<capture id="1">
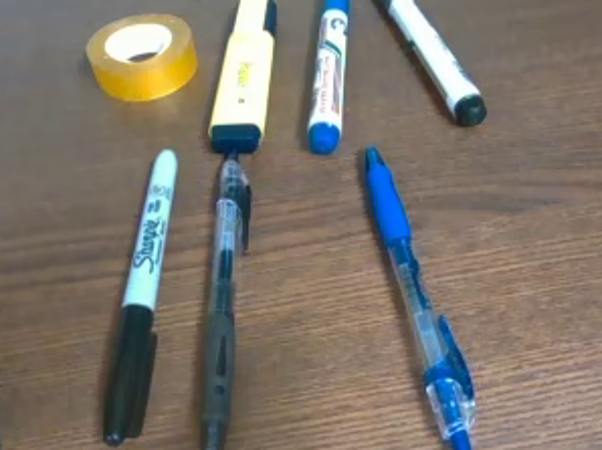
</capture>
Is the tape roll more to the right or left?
left
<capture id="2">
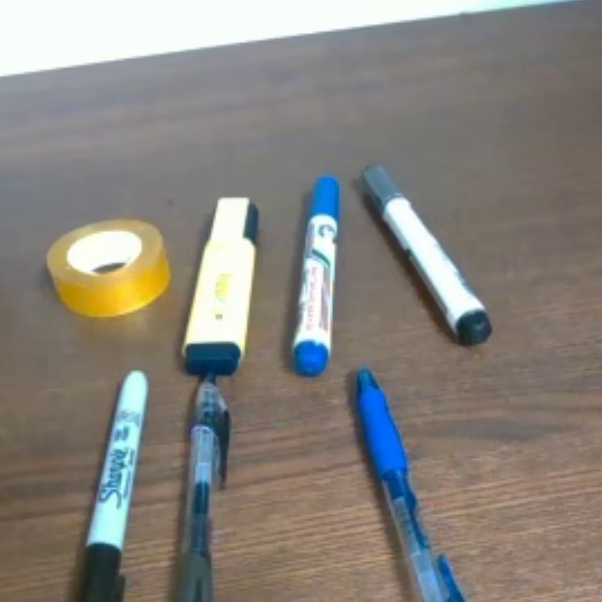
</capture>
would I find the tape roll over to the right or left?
left
